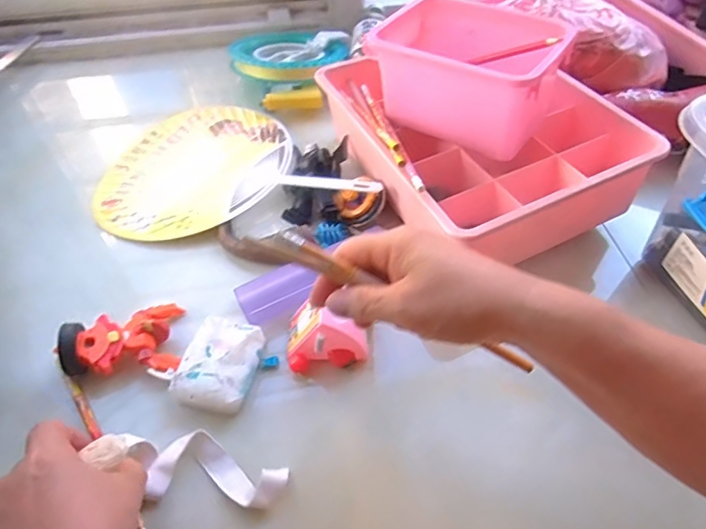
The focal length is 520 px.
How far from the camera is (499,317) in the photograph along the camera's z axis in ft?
0.89

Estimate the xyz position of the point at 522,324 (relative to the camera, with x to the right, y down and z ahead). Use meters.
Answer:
(0.090, 0.032, 0.268)

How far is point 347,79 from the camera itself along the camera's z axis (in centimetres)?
61.7

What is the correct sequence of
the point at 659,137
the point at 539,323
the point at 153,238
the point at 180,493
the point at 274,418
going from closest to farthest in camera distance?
1. the point at 539,323
2. the point at 180,493
3. the point at 274,418
4. the point at 659,137
5. the point at 153,238

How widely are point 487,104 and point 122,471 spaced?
39.8 cm

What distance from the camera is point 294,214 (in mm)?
553

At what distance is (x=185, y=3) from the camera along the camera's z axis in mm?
836

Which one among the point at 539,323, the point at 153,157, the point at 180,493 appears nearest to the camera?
the point at 539,323

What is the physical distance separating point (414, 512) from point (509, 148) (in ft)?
1.07

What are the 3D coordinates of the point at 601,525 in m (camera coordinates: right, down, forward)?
(0.183, 0.193, 0.363)

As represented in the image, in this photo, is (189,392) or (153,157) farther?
(153,157)

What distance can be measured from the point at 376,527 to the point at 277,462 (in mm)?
91

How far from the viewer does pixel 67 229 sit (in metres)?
0.79

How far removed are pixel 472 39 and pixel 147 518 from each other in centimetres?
53.9

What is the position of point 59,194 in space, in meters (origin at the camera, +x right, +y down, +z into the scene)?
(-0.411, -0.098, 0.787)

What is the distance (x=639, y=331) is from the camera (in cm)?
26.3

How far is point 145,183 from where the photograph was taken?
0.61m

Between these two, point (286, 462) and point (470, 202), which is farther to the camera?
point (470, 202)

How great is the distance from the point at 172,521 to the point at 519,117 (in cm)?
42.1

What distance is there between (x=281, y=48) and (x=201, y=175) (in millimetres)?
242

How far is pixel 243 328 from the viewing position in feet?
1.50

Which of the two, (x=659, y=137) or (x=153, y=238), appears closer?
(x=659, y=137)

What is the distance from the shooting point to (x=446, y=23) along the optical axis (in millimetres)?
566
